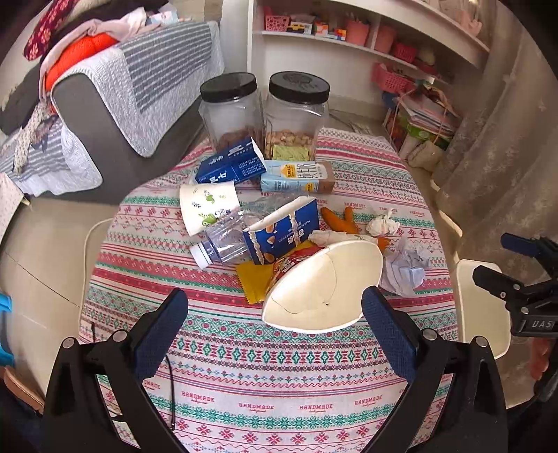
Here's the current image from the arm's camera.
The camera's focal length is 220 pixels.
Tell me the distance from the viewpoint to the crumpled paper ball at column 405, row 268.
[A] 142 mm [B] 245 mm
[B]

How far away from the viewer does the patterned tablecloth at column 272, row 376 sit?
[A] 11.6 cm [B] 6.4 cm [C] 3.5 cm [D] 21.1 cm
[D]

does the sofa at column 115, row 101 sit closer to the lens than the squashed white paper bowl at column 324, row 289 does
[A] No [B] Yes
[A]

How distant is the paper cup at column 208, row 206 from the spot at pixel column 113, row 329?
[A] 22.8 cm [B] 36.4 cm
[A]

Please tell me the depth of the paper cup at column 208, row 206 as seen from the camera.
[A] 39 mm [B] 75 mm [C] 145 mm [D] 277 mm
[D]

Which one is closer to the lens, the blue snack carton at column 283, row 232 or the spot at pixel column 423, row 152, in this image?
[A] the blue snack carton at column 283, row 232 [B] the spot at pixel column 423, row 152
[A]

